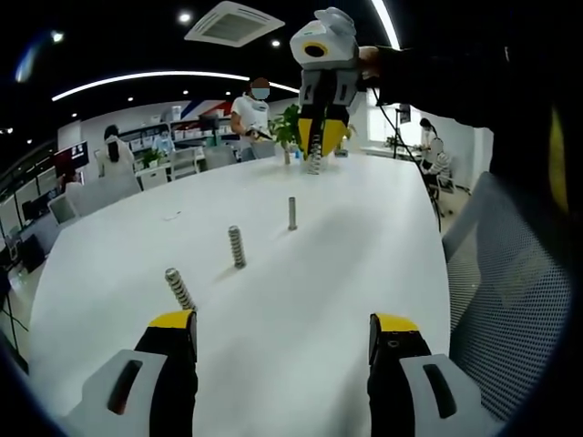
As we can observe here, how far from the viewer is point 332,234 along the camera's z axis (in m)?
0.326

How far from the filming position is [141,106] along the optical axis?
11.042 ft

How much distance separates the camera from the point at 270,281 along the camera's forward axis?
22.8 cm

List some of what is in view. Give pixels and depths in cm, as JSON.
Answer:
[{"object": "bare pin", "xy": [293, 213], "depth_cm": 33.6}]

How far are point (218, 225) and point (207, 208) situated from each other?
12.9cm

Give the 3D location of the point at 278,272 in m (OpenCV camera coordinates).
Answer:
(-0.011, 0.059, 0.243)

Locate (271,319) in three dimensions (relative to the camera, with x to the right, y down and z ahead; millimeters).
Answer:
(-15, 92, 176)

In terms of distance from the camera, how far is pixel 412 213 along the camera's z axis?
0.399 meters

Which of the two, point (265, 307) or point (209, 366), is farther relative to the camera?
point (265, 307)

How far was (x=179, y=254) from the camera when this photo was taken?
0.284m

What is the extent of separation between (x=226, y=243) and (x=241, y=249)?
80 mm

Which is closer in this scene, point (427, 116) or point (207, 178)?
point (207, 178)

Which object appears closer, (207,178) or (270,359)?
(270,359)

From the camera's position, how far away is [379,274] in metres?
0.225

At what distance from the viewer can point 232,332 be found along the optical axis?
6.32 inches

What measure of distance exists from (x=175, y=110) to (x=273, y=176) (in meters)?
5.405

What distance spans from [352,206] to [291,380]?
1.321 feet

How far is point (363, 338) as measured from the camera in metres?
0.147
